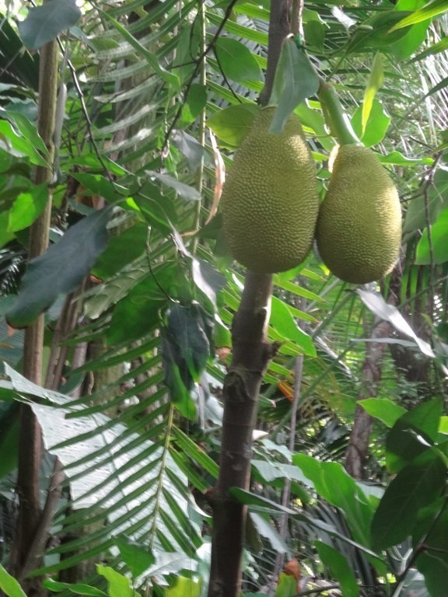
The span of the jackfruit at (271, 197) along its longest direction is 1.0 feet.
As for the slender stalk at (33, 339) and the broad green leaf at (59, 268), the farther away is the slender stalk.
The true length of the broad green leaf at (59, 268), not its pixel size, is 0.9 feet.
